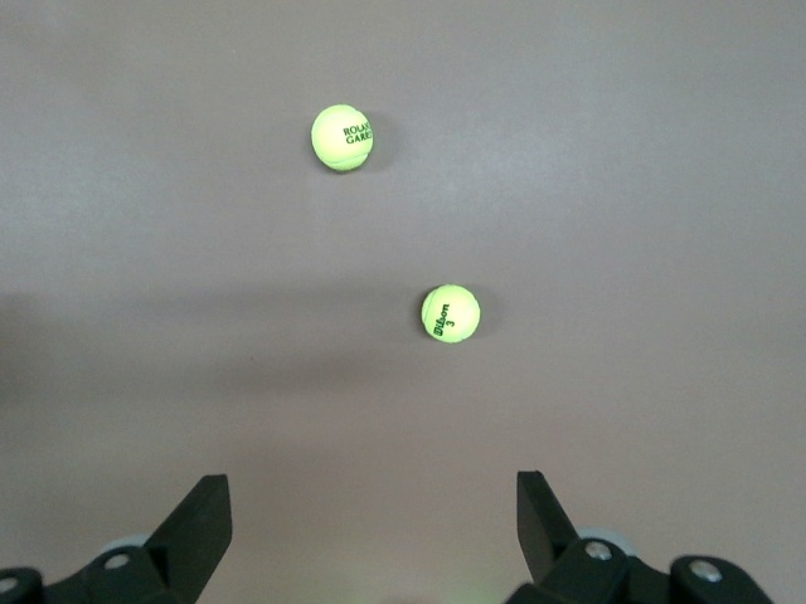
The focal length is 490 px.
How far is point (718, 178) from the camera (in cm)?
58.2
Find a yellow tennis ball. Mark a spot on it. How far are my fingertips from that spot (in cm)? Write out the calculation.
Where the fingertips would meet: pixel (373, 481), depth ≈ 16.4 cm
Yellow tennis ball: pixel (343, 131), depth ≈ 52.0 cm
Ahead = object depth - fingertip depth = 52.0 - 16.4 = 35.6 cm
Right of the fingertips ≈ -5.6 cm
Down from the fingertips ≈ -24.4 cm
Straight-line distance = √(ahead² + right² + down²) = √(35.6² + (-5.6)² + (-24.4)²) = 43.5 cm
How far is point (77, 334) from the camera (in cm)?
62.3
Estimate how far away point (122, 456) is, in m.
0.65
